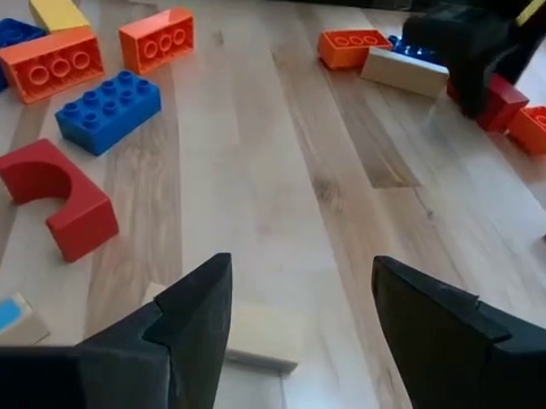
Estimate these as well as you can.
Rotate this picture by 180°. Which side is the long tan block near (395, 69) on relative to the red plastic block near (41, 175), left or right?
left
If this shot were printed on clear film and looked at from the back, would the long tan block near (395, 69) appear on the right or left of the red plastic block near (41, 175)?
left
If both were identical tools, which would look smaller to this wrist camera, the red plastic block near (41, 175) or the long tan block near (395, 69)?
the long tan block
